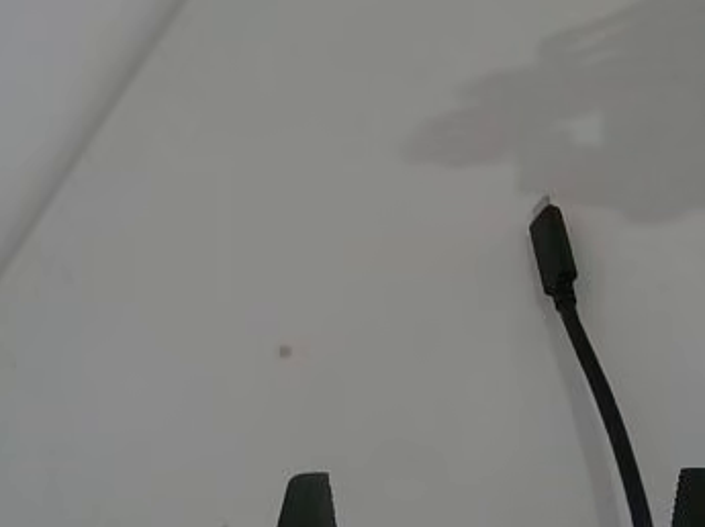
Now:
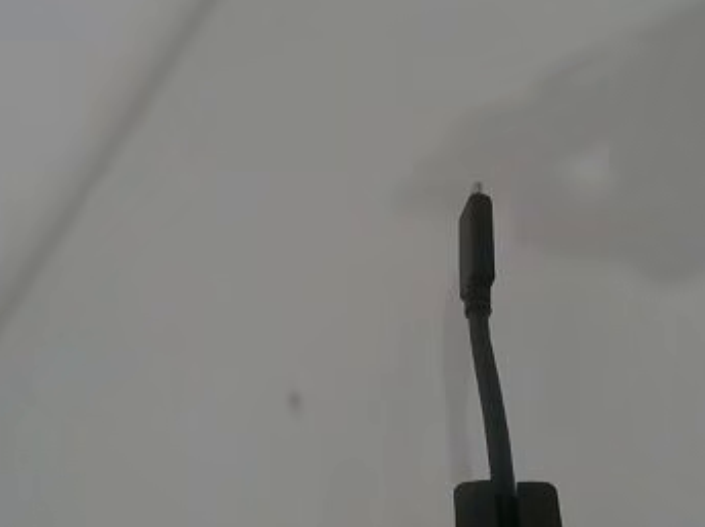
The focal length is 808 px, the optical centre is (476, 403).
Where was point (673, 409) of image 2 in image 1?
[627, 351]
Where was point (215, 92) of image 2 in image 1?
[198, 68]
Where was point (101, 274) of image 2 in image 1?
[90, 237]
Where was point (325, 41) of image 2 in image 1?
[304, 23]
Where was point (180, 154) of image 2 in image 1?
[165, 125]
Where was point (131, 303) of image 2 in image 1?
[122, 263]
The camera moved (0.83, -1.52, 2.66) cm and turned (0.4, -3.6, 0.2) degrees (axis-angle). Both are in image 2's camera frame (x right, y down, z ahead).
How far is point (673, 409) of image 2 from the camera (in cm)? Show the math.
In image 1: (627, 351)
Lens distortion: small
With the camera's turn undone = (627, 351) rotated by (-0.4, 3.6, -0.2) degrees = (680, 355)
Parallax in y = 355 - 409 = -54 px
Pixels from centre = 355 - 403 = -48 px
Depth = (focal length · move down - pixels from centre · move ahead) / parallax = (808 · (-1.52) - (-48) · 2.66) / (-54) = (-1228.16 - (-127.68)) / (-54) = -1100.48 / (-54) = 20.4 cm
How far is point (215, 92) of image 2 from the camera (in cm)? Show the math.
In image 1: (198, 68)
Lens distortion: small
With the camera's turn undone = (198, 68) rotated by (-0.4, 3.6, -0.2) degrees = (253, 82)
Parallax in x = 253 - 215 = 38 px
Pixels from centre = 253 - 476 = -223 px
Depth = (focal length · move right - pixels from centre · move ahead) / parallax = (808 · 0.83 - (-223) · 2.66) / 38 = (670.64 - (-593.18)) / 38 = 1263.82 / 38 = 33.3 cm
